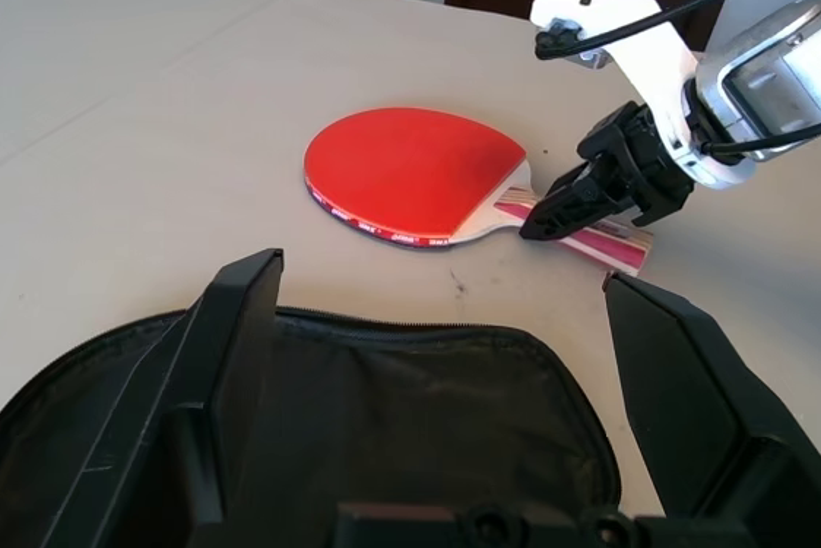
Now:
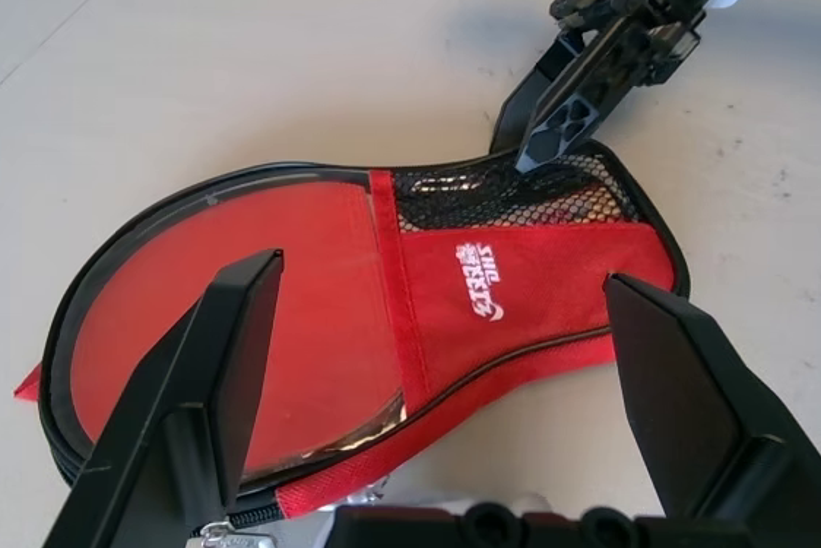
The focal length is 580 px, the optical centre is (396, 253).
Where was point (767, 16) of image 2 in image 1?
[741, 216]
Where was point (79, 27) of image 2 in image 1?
[83, 116]
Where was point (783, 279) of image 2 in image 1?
hidden
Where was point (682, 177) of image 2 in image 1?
hidden
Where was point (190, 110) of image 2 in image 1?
[184, 216]
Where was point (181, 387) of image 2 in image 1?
on the gripper
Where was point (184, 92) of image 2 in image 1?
[180, 197]
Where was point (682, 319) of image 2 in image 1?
on the gripper
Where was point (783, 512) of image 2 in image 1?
on the gripper
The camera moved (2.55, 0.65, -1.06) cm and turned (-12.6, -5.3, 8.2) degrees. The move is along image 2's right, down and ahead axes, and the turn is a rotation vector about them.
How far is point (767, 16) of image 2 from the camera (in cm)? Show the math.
In image 1: (741, 216)
Lens distortion: small
Without the rotation = (741, 216) rotated by (12.6, 5.3, -8.2) degrees = (819, 17)
Disparity in x = 819 − 767 = 52 px
Pixels from centre = 819 − 396 = 423 px
Depth = (focal length × move right − pixels from centre × move ahead) ÷ disparity = (580 × 2.55 − 423 × (-1.06)) ÷ 52 = (1479 − (-448.38)) ÷ 52 = 1927.38 ÷ 52 = 37.1 cm
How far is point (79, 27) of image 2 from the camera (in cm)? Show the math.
In image 1: (83, 116)
Lens distortion: small
Without the rotation = (83, 116) rotated by (12.6, 5.3, -8.2) degrees = (105, 27)
Disparity in x = 105 − 79 = 26 px
Pixels from centre = 105 − 396 = -291 px
Depth = (focal length × move right − pixels from centre × move ahead) ÷ disparity = (580 × 2.55 − (-291) × (-1.06)) ÷ 26 = (1479 − 308.46) ÷ 26 = 1170.54 ÷ 26 = 45.0 cm
